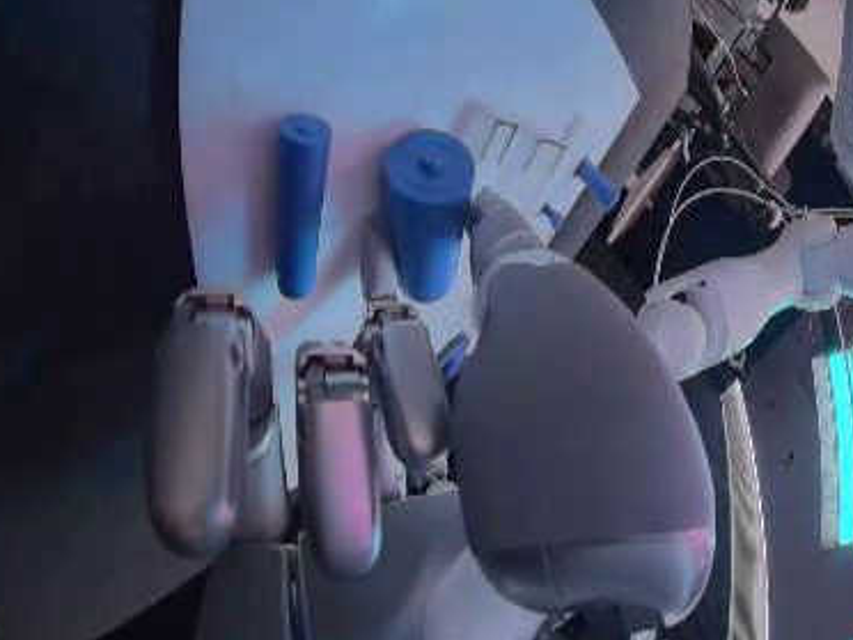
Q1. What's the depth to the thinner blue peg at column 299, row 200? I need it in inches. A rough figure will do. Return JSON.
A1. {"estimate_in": 3}

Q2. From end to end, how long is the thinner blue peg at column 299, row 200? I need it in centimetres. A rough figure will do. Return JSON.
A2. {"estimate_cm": 5}

